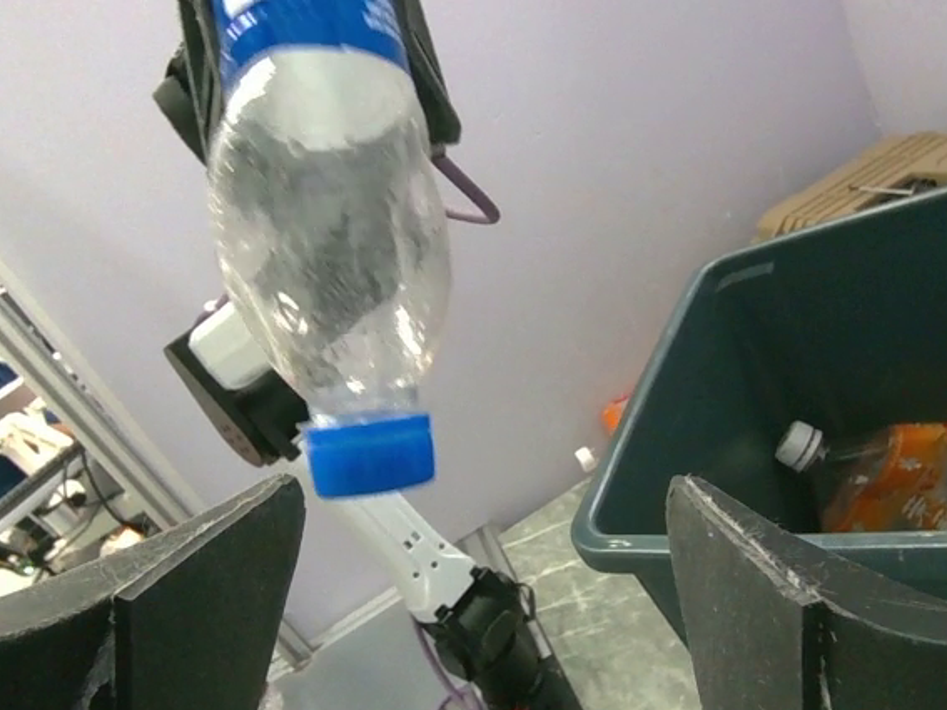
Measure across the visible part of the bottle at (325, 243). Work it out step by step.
Actual size ~ 5.1 cm
Edge pixels: (218, 253), (444, 234)
Size in pixels = sqrt((444 - 218)**2 + (253 - 234)**2) = 227 px
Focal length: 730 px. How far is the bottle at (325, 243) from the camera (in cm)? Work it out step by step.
Depth = focal length * actual size / size in pixels = 730 * 5.1 / 227 = 16.4 cm
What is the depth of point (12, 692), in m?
0.063
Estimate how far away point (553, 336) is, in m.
0.934
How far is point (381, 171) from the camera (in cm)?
15.6
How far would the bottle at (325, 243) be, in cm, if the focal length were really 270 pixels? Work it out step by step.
Depth = focal length * actual size / size in pixels = 270 * 5.1 / 227 = 6.1 cm
